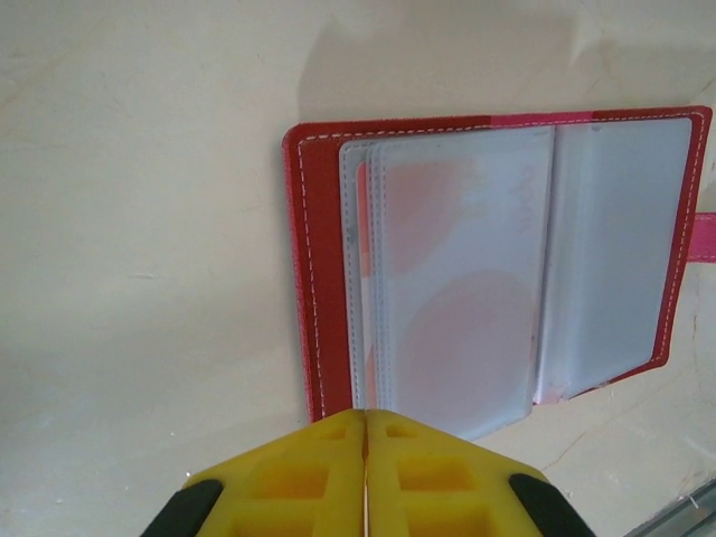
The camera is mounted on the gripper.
The range from the camera to the point at (487, 217) is 117 mm.
The distance from the point at (613, 270) to the point at (54, 322) is 163 mm.
The point at (530, 206) sits 122 mm from the camera.
Comparing the point at (54, 322) and the point at (685, 421), the more distant object is the point at (685, 421).
Comparing the point at (299, 321) with the point at (613, 270), the nearer to the camera is the point at (299, 321).
From the point at (530, 206) to the point at (299, 321) it is 71 mm.
Along the camera's viewing axis, the point at (650, 228) is 155 mm out.
